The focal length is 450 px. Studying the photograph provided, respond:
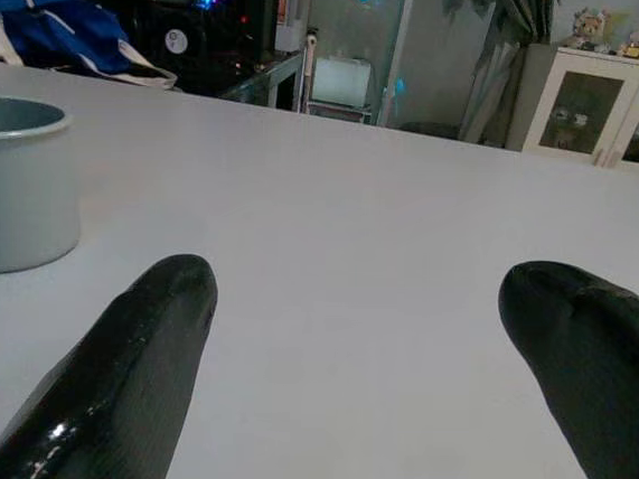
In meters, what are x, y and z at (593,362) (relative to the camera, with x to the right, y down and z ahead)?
(0.045, 0.020, 0.074)

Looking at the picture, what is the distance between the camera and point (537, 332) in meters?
0.09

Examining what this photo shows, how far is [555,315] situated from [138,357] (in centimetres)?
7.1

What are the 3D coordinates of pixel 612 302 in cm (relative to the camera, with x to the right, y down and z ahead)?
(4.8, 1.0, 7.4)

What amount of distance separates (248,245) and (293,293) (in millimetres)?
63

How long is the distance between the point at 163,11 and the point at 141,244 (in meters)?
0.85

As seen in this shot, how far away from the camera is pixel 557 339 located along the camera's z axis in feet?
0.27

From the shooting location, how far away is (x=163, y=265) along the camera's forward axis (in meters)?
0.09

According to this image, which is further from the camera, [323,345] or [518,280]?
[323,345]

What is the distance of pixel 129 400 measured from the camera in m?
0.06

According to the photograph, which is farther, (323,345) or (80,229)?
(80,229)

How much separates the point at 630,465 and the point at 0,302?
0.26 meters

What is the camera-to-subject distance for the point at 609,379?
0.07 m

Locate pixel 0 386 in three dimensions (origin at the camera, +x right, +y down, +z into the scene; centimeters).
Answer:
(-12.9, 6.0, 18.6)

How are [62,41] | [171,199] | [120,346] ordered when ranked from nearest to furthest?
[120,346] → [171,199] → [62,41]

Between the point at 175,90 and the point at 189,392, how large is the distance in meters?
0.86

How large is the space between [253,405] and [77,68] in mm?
860

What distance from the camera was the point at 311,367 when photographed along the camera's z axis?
218mm

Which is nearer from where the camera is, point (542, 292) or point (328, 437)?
point (542, 292)

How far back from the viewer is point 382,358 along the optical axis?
0.23m

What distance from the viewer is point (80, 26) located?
0.86 m

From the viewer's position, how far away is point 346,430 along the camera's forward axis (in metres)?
0.19

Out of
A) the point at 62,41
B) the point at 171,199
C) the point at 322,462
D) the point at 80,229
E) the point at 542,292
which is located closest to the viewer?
the point at 542,292
